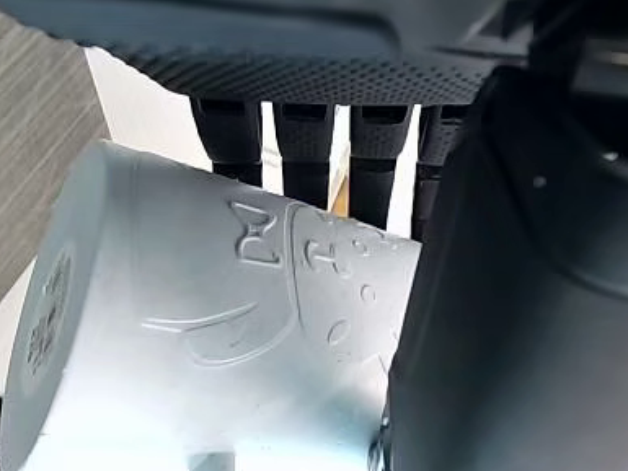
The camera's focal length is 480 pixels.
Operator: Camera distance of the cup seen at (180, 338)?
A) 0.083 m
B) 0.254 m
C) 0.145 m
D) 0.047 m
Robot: A
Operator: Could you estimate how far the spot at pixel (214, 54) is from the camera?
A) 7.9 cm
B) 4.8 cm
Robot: A
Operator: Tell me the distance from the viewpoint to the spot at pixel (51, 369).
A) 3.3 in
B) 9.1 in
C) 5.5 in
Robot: A
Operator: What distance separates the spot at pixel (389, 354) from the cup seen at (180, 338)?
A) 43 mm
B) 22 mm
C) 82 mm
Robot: A
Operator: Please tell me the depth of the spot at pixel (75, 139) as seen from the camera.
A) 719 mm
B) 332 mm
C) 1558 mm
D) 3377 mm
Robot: C
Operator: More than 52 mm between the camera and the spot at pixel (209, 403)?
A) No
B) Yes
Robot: B
